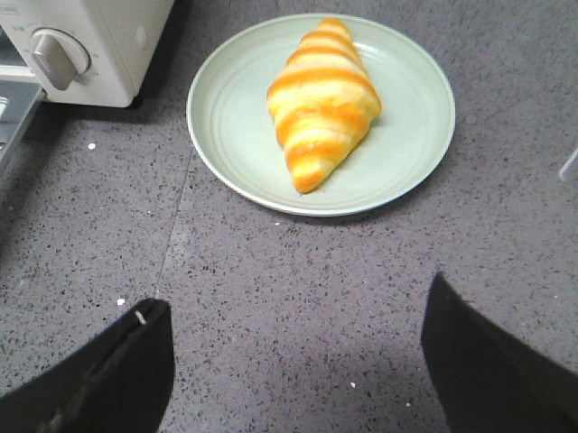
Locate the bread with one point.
[322, 98]
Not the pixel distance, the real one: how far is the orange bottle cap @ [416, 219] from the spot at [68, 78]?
not in frame
